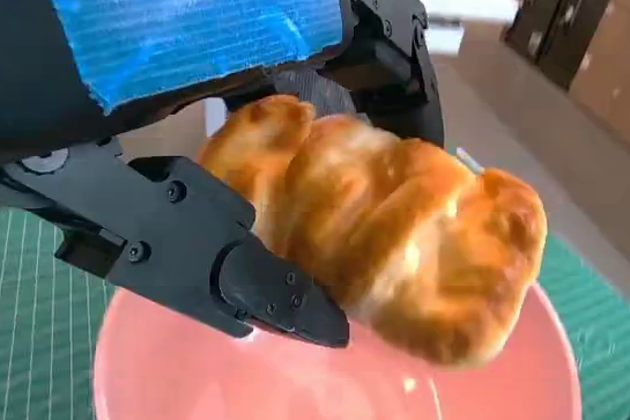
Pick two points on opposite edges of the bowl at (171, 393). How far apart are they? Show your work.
True span ≈ 18.8 cm
Edges: (95, 368), (576, 368)
Span in the image = 576 − 95 = 481 px
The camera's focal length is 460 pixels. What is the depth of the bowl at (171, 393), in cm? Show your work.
Depth = focal length × true span / span in the image = 460 × 18.8 / 481 = 18.0 cm
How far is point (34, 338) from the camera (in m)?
0.260
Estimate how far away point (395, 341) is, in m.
0.119
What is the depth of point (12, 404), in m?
0.230
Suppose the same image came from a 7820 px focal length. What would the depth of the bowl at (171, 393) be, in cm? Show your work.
Depth = focal length × true span / span in the image = 7820 × 18.8 / 481 = 305.6 cm
